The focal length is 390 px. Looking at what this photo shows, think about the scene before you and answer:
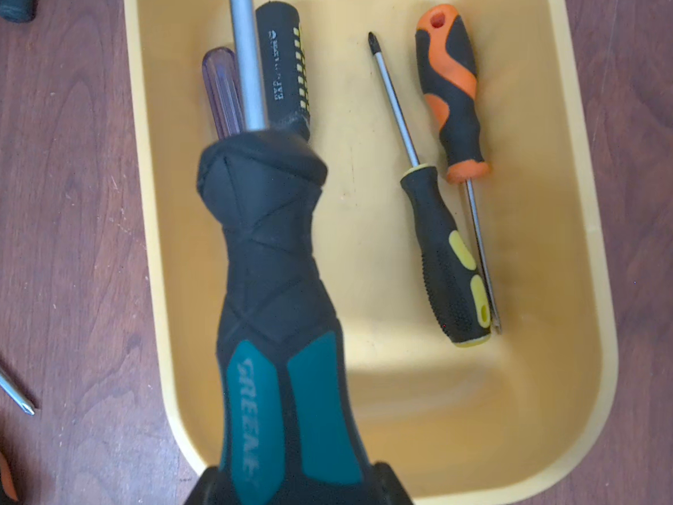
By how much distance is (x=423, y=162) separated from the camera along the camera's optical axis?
0.208 meters

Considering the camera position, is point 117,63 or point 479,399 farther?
point 117,63

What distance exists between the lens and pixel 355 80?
0.689 feet

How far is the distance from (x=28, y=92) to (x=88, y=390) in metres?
0.165

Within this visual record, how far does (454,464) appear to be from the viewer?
0.155 m

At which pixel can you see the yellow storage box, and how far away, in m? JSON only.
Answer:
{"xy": [552, 264], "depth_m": 0.163}

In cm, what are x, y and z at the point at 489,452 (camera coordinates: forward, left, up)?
(15.7, -6.0, -7.5)

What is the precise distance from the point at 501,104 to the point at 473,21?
0.045 m

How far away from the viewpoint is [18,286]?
204 millimetres

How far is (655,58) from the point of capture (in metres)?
0.221

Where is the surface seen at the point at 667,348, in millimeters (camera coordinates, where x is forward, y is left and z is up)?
(210, -165, -46)

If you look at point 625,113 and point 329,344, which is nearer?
point 329,344

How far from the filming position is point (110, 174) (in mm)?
210

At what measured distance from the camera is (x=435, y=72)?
19.3cm

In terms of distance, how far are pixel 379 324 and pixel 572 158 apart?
0.105 metres

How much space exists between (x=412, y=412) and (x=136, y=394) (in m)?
0.148

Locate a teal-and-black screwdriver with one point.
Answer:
[273, 301]

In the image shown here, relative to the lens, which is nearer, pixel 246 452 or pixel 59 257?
pixel 246 452

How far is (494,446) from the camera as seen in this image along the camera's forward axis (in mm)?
160
